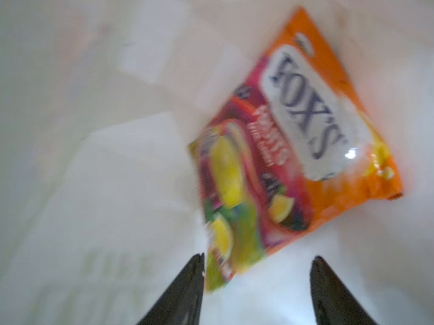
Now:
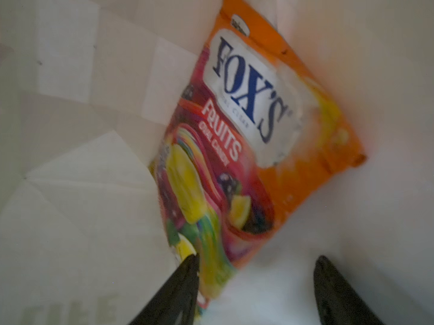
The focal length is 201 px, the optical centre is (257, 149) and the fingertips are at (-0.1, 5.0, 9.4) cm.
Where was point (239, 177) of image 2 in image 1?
[282, 180]
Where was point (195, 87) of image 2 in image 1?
[252, 88]
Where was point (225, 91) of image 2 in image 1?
[281, 102]
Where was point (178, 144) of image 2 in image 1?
[226, 136]
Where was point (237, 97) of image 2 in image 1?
[294, 111]
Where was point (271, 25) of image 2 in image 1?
[332, 51]
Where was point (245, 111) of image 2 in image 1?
[300, 125]
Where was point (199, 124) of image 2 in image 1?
[249, 124]
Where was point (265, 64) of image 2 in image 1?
[327, 91]
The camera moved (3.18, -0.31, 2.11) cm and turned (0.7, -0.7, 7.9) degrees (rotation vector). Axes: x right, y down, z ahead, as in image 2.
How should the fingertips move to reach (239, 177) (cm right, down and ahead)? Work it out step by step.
In image 1: (282, 180)
Lens distortion: small
Without the rotation = (282, 180) rotated by (-0.7, 0.7, -7.9) degrees = (289, 179)
Shift in x = 289 - 239 = 50 px
Pixels from centre = 289 - 257 = 32 px
Depth = (focal length * move right - pixels from centre * move ahead) / shift = (201 * 3.18 - 32 * 2.11) / 50 = (639.18 - 67.52) / 50 = 571.66 / 50 = 11.4 cm
Right of the camera = (x - centre x) * depth / focal length = (239 - 257) * 11.4 / 201 = -1.0 cm
Down from the camera = (y - centre y) * depth / focal length = (177 - 149) * 11.4 / 201 = 1.6 cm
Offset = (right, down, depth) - fingertips = (-1.0, 1.6, 11.4) - (-0.1, 5.0, 9.4) = (-0.9, -3.4, 2.0) cm
If I closed now, would that point be between the fingertips? no
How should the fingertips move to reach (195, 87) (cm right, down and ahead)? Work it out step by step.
In image 1: (252, 88)
Lens distortion: small
Without the rotation = (252, 88) rotated by (-0.7, 0.7, -7.9) degrees = (246, 92)
Shift in x = 246 - 195 = 51 px
Pixels from centre = 246 - 257 = -11 px
Depth = (focal length * move right - pixels from centre * move ahead) / shift = (201 * 3.18 - (-11) * 2.11) / 51 = (639.18 - (-23.21)) / 51 = 662.39 / 51 = 13.0 cm
Right of the camera: about -4.0 cm
Down from the camera: about -3.8 cm
Offset = (right, down, depth) - fingertips = (-4.0, -3.8, 13.0) - (-0.1, 5.0, 9.4) = (-3.9, -8.8, 3.6) cm
If I closed now, would that point be between the fingertips? no
